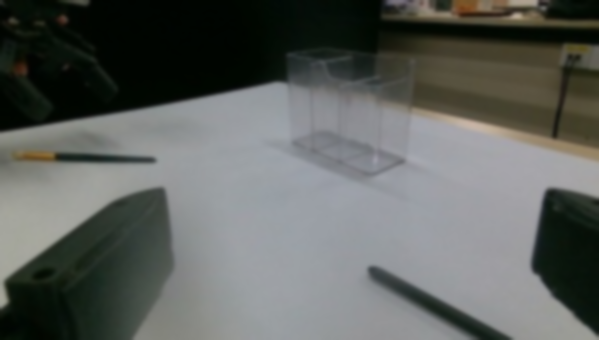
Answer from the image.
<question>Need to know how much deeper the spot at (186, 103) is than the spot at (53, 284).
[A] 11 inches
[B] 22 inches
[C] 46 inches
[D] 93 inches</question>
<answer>B</answer>
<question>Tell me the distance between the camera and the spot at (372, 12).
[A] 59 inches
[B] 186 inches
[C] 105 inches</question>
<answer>A</answer>
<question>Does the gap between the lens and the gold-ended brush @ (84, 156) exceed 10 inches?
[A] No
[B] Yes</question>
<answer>B</answer>
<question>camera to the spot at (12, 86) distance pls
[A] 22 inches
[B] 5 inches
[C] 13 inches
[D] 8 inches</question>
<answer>C</answer>
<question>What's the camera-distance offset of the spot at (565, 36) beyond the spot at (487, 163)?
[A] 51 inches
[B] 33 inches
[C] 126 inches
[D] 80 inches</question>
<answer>B</answer>
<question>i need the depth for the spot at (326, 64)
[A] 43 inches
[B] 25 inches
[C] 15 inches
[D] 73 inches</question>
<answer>C</answer>
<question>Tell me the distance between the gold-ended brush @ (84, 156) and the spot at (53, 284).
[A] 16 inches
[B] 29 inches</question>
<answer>A</answer>
